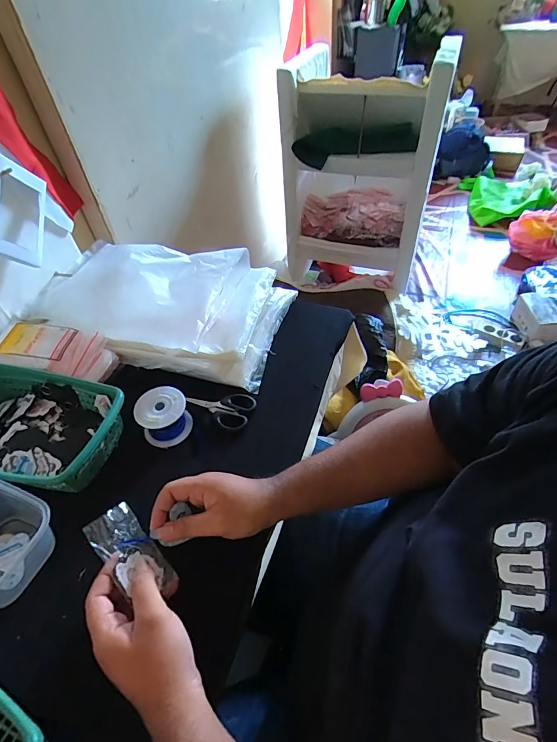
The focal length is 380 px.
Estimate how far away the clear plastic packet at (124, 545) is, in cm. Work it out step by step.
Edge pixels: (107, 510), (168, 597)
True size ≈ 10.6 cm
Size in the image = √((168 − 107)² + (597 − 510)²) = 106 px
Distance from the camera = focal length × true size ÷ size in the image = 380 × 10.6 ÷ 106 = 38.0 cm
